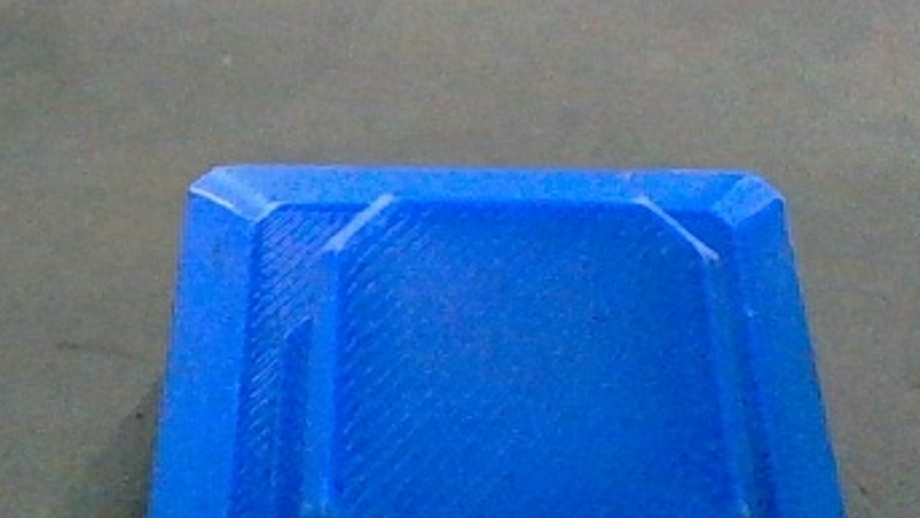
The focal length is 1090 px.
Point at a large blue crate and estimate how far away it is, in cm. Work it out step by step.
Location: (497, 497)
Edge pixels: (156, 469), (832, 469)
Apparent size = 832 - 156 = 676 px
Physical size ≈ 4.3 cm
Depth = focal length * physical size / apparent size = 1090 * 4.3 / 676 = 6.9 cm
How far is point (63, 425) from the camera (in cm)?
37.7
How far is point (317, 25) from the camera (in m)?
0.682
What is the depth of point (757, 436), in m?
0.068
